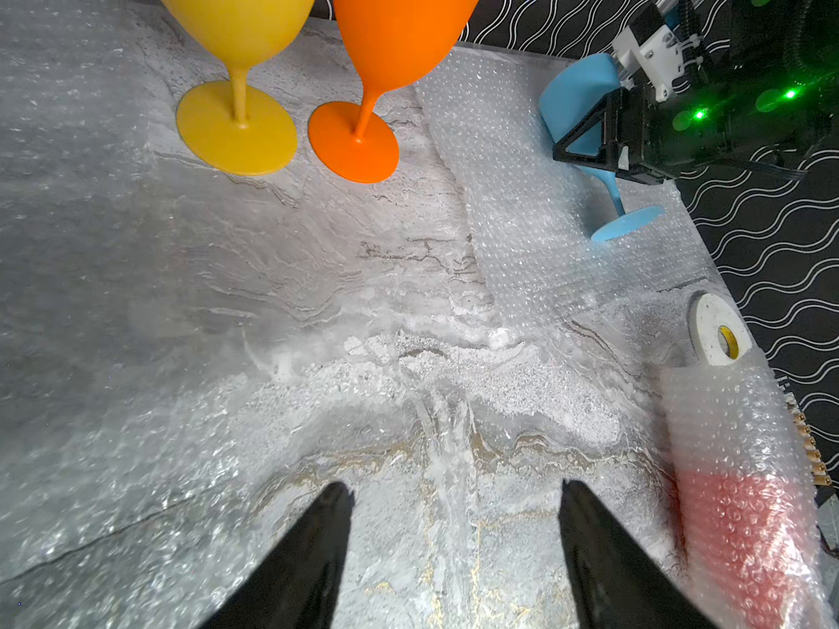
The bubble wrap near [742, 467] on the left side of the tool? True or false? False
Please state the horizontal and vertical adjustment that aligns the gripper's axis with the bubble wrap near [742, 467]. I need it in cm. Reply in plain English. The gripper should go 23.0 centimetres to the right and 15.3 centimetres down.
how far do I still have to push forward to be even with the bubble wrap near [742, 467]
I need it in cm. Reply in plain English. 14.2 centimetres ahead.
